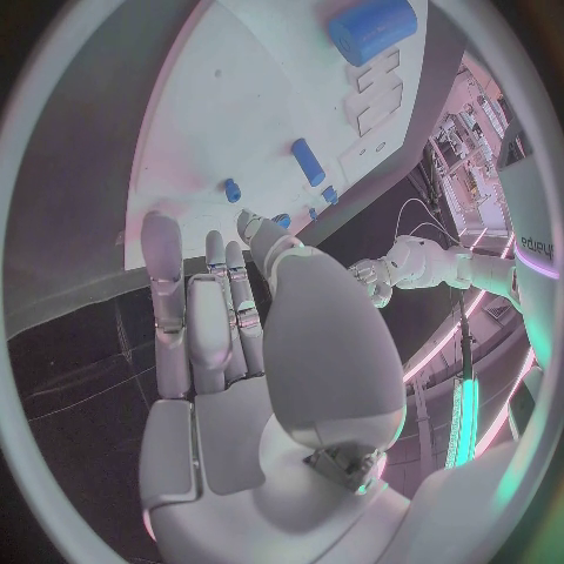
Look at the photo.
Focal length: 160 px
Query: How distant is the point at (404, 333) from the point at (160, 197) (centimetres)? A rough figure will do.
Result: It's about 130 cm.
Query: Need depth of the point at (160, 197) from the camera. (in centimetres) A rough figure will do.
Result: Around 11 cm.
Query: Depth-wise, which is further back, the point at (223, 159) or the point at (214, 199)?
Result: I think the point at (214, 199).
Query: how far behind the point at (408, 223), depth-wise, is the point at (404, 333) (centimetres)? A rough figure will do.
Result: Roughly 27 cm farther from the camera.
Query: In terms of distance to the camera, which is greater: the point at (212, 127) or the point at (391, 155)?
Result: The point at (391, 155) is further away.
